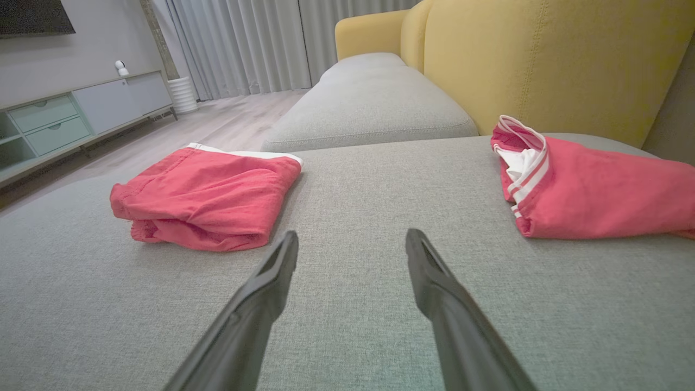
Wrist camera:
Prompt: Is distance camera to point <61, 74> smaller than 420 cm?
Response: Yes.

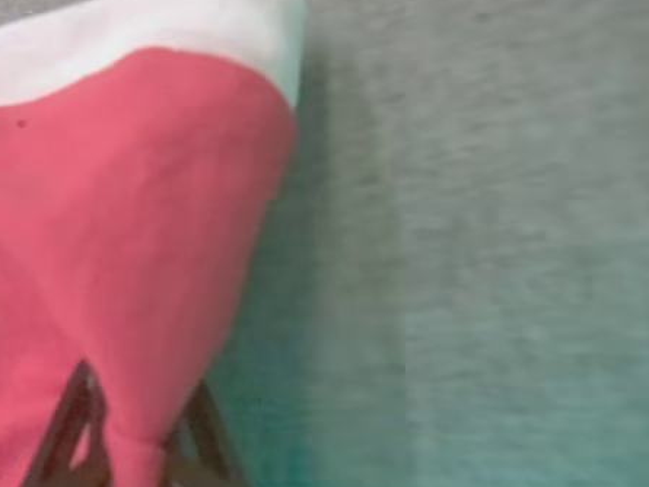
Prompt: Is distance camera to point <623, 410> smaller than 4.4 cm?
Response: No.

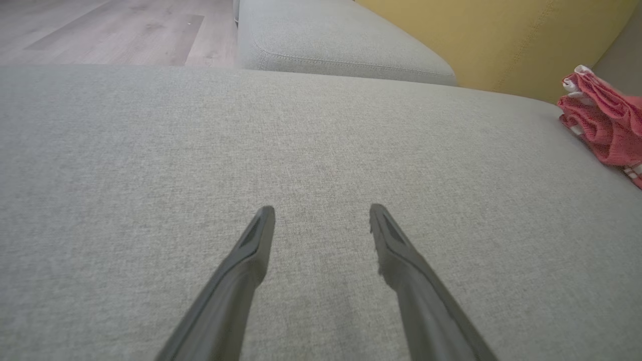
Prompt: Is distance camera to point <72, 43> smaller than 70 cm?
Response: No.

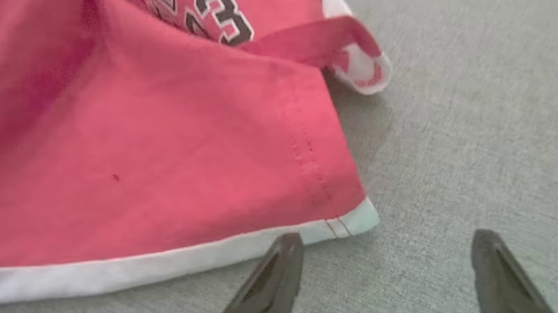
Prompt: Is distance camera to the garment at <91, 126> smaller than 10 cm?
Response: No.

